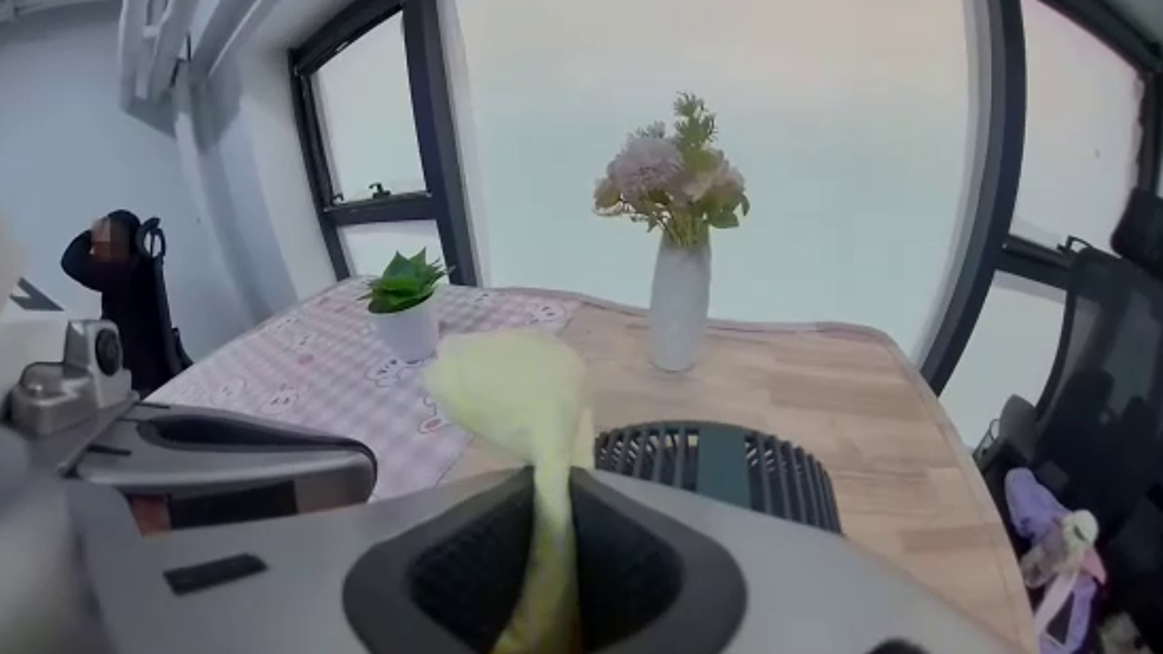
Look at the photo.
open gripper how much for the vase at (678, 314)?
About 2.7 inches across.
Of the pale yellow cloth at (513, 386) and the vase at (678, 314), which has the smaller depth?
That's the pale yellow cloth.
